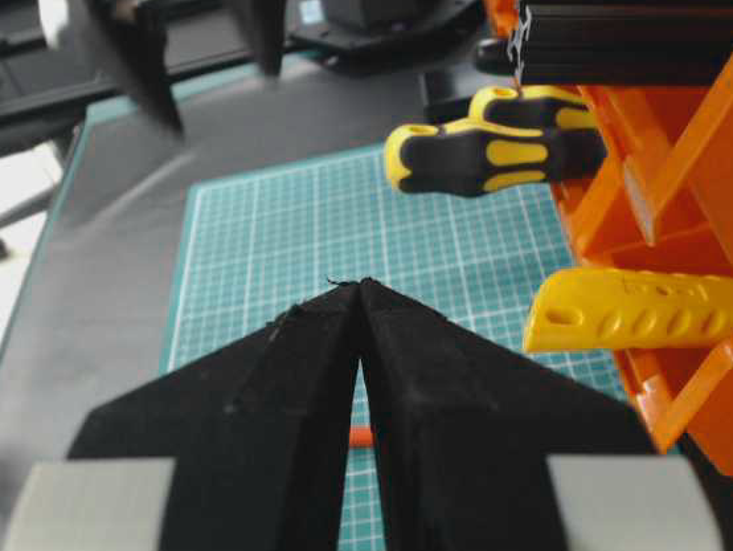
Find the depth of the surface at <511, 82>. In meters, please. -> 0.662 m
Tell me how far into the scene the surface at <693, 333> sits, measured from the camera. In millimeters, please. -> 272 mm
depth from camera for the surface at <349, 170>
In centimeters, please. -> 63.7 cm
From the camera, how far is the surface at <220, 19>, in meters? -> 0.878 m
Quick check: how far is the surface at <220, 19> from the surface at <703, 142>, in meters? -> 0.773 m
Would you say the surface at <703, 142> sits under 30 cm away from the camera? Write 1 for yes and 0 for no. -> 1
